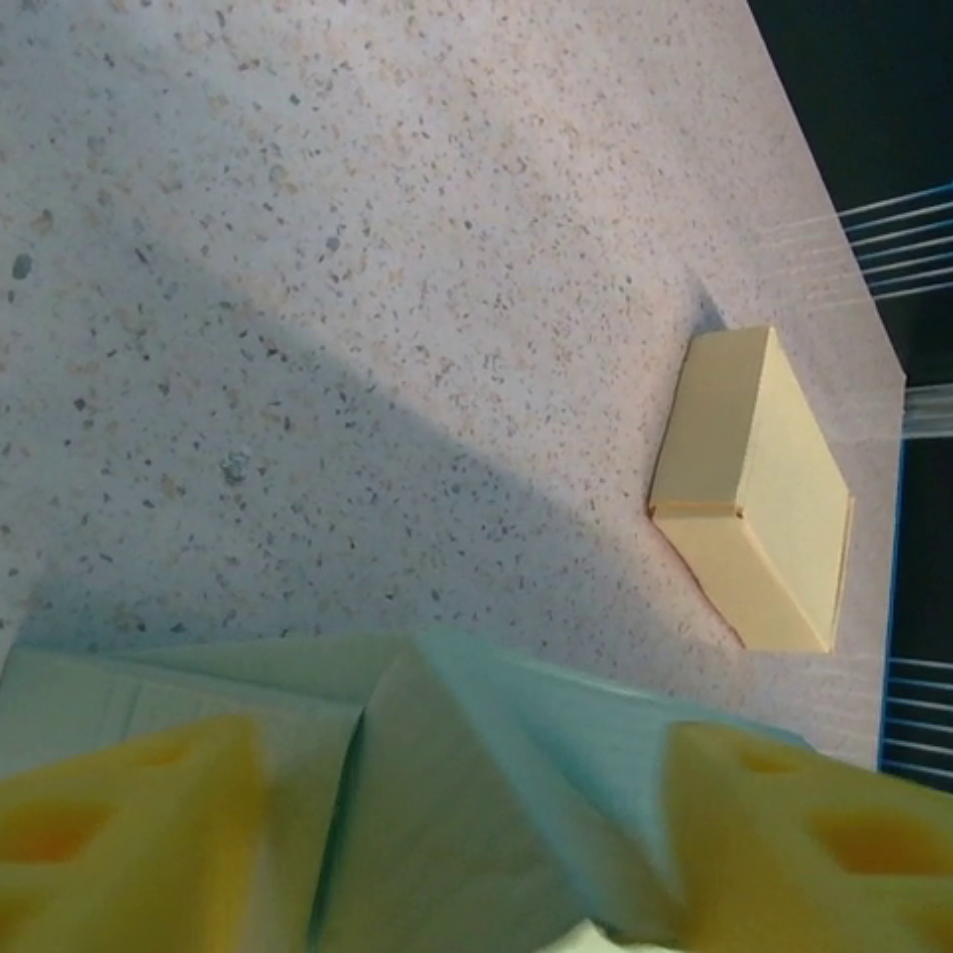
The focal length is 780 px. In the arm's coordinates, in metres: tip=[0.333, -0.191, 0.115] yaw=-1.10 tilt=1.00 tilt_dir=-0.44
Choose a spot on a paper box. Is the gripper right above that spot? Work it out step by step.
Paper box: at (469, 797)
Spot straight below the gripper: (459, 759)
Error right in the image ≈ -0.010 m
Error up in the image ≈ 0.001 m
Image right, in the arm's axes = (cos(yaw), sin(yaw)) = (cos(-1.10), sin(-1.10)) = (0.454, -0.891)
Image up, in the arm's axes = (-sin(yaw), cos(yaw)) = (0.891, 0.454)
Move = error right × image right + error up × image up = -0.010 × (0.454, -0.891) + 0.001 × (0.891, 0.454) = (-0.004, 0.009) m
Goal = tip + move = (0.333, -0.191) + (-0.004, 0.009) = (0.329, -0.182) m
Length of the move = √((-0.004)² + 0.009²) = 0.010 m
Lined up (within 0.02 m)? 0.010 < 0.02, so yes
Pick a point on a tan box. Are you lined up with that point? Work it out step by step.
Tan box: at (757, 487)
Spot straight below the gripper: (459, 759)
Error right in the image ≈ 0.271 m
Error up in the image ≈ 0.047 m
Image right, in the arm's axes = (cos(yaw), sin(yaw)) = (cos(-1.10), sin(-1.10)) = (0.454, -0.891)
Image up, in the arm's axes = (-sin(yaw), cos(yaw)) = (0.891, 0.454)
Move = error right × image right + error up × image up = 0.271 × (0.454, -0.891) + 0.047 × (0.891, 0.454) = (0.165, -0.220) m
Goal = tip + move = (0.333, -0.191) + (0.165, -0.220) = (0.498, -0.411) m
Length of the move = √(0.165² + (-0.220)²) = 0.275 m
Lined up (within 0.02 m)? 0.275 ≥ 0.02, so no
